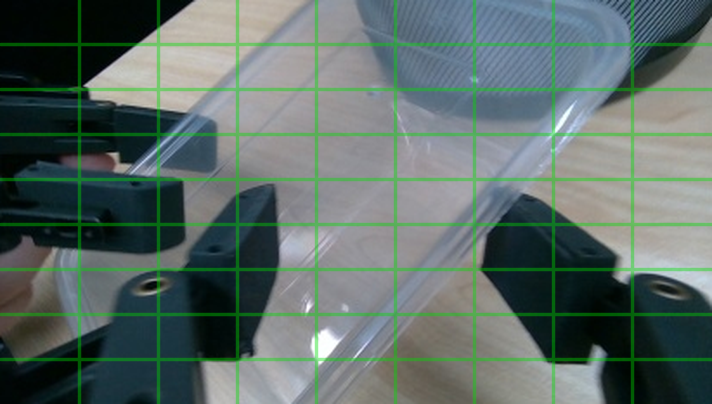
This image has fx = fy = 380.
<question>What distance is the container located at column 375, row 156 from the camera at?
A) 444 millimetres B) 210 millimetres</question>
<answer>B</answer>
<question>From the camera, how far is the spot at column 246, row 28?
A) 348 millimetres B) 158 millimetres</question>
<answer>A</answer>
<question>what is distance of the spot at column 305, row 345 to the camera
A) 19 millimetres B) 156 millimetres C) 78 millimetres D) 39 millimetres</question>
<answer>B</answer>
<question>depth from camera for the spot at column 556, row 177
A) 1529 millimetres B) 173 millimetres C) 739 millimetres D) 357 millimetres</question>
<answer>B</answer>
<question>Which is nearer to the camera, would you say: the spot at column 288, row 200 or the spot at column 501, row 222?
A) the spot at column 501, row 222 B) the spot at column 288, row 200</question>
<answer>A</answer>
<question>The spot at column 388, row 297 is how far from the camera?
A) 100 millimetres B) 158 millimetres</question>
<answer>B</answer>
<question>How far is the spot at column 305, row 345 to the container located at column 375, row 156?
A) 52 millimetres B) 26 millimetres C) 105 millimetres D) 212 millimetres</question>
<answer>C</answer>
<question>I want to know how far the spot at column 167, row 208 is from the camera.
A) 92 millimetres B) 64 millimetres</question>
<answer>A</answer>
